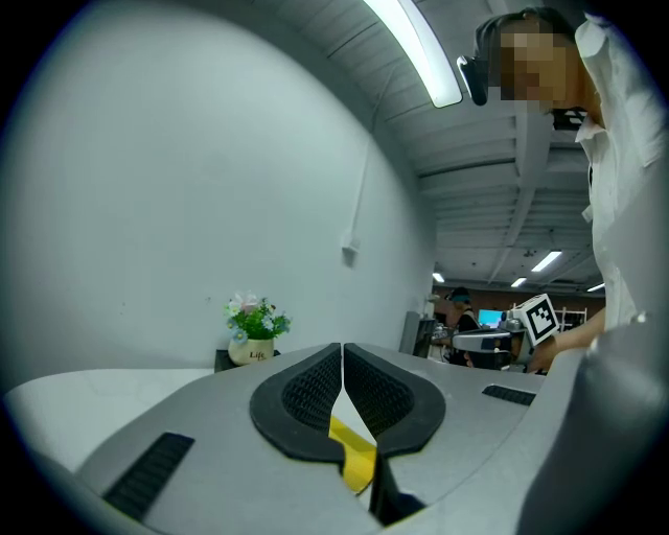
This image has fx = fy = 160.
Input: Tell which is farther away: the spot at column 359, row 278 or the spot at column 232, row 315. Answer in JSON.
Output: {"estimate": "spot at column 359, row 278"}
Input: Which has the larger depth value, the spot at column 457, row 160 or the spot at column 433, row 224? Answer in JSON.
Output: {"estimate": "spot at column 433, row 224"}
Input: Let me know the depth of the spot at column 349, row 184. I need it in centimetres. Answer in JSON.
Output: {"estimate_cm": 77.1}
